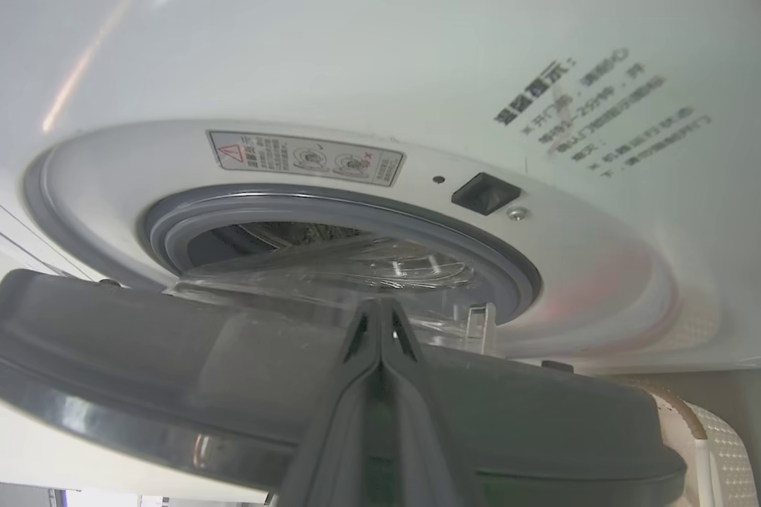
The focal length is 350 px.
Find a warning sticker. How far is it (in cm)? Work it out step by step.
Position in the image: (305, 158)
Endpoints: (212, 148), (399, 167)
Size in the image = √((399 - 212)² + (167 - 148)²) = 188 px
Real size ≈ 7.9 cm
Distance = focal length × real size / size in the image = 350 × 7.9 / 188 = 14.7 cm
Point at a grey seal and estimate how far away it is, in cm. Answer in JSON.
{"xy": [314, 207], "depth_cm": 17.8}
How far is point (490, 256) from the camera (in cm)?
20.1
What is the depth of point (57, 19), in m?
0.077
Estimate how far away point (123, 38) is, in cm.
8.0
